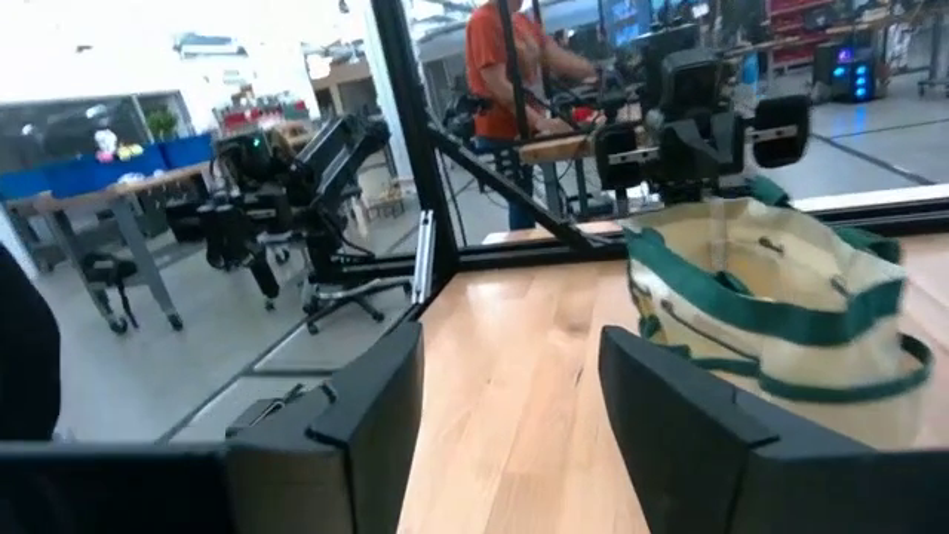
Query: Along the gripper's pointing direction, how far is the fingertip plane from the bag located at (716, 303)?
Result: 14.5 cm
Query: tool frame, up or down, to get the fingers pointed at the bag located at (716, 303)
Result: Down
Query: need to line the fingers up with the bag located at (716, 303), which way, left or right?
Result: Right
